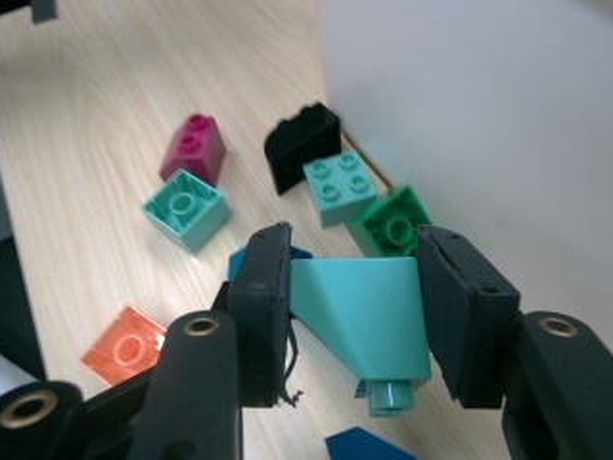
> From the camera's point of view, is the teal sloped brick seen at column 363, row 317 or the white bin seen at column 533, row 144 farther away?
From the camera's viewpoint, the farther of the white bin seen at column 533, row 144 and the teal sloped brick seen at column 363, row 317 is the white bin.
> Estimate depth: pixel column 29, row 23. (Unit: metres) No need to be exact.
The camera is separated from pixel column 29, row 23 by 0.37 metres.
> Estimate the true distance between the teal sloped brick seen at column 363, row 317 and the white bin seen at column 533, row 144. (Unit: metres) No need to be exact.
From the teal sloped brick seen at column 363, row 317 to the white bin seen at column 533, row 144 it is 0.07 metres.
